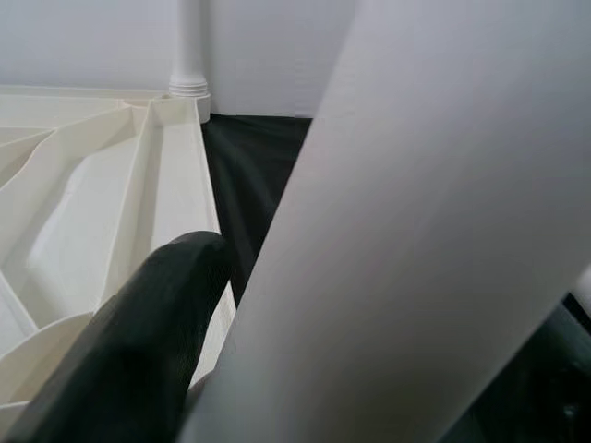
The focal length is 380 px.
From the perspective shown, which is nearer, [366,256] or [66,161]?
[366,256]

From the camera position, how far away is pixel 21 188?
25.9 cm

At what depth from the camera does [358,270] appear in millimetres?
61

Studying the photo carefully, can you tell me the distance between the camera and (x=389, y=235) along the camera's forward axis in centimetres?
5.8

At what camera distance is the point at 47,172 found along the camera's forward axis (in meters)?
0.297

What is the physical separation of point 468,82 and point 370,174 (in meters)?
0.024

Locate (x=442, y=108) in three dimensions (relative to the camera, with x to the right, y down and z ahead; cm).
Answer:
(2.7, -1.9, 6.7)

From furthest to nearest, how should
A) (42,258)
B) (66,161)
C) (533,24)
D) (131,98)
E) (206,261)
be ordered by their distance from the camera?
(131,98) → (66,161) → (42,258) → (206,261) → (533,24)

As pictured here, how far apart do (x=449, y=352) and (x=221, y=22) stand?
1.713 ft

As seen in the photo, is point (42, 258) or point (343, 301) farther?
point (42, 258)

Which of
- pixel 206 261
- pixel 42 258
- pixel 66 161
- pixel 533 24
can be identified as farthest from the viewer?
pixel 66 161

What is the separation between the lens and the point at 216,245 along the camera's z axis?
0.274ft

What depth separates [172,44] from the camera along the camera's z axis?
0.477 metres

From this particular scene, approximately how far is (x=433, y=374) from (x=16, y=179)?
294 mm

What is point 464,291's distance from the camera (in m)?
0.057

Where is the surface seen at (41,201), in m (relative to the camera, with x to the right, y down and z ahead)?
(-0.184, -0.011, 0.272)

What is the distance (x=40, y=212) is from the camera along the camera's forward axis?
264 millimetres

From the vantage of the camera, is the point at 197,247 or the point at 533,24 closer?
the point at 533,24

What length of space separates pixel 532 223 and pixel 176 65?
0.514m

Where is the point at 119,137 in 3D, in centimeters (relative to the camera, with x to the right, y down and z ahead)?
(-18.5, -8.4, 39.6)

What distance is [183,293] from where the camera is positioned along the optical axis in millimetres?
66

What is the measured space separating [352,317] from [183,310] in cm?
2.9

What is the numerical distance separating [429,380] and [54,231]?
261mm
